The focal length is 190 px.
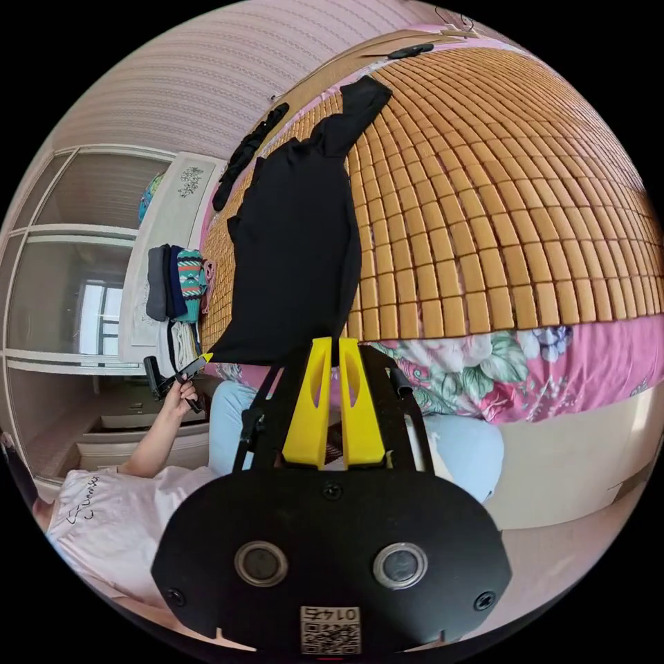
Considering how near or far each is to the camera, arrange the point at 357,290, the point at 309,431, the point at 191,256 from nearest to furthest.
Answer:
the point at 309,431 < the point at 357,290 < the point at 191,256

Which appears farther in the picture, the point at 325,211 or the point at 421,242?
the point at 325,211

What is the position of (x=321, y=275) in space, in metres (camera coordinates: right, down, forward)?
(-0.016, -0.079, 0.238)

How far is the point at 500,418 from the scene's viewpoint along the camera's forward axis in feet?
0.440

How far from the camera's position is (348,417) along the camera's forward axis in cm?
7.0

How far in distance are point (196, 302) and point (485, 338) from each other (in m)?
0.817

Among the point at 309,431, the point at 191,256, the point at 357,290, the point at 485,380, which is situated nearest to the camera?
the point at 309,431

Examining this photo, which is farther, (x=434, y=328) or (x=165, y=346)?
(x=165, y=346)

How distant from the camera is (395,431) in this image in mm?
64

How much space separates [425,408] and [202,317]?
3.092ft

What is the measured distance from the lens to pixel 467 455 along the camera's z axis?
0.446 feet

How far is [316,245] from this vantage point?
0.793 ft

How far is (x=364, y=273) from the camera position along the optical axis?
0.694 ft

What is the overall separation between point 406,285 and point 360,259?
2.36 inches

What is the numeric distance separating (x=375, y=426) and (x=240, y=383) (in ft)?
1.804

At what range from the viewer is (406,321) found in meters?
0.178

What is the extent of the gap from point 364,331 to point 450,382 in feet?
0.337

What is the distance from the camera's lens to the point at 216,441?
0.403 m

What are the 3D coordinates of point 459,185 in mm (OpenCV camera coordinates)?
(128, -156, 134)

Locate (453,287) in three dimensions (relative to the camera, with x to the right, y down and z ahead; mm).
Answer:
(106, -45, 149)

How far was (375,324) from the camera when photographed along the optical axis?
0.658 ft

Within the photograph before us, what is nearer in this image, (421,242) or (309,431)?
(309,431)

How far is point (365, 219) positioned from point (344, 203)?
39 millimetres
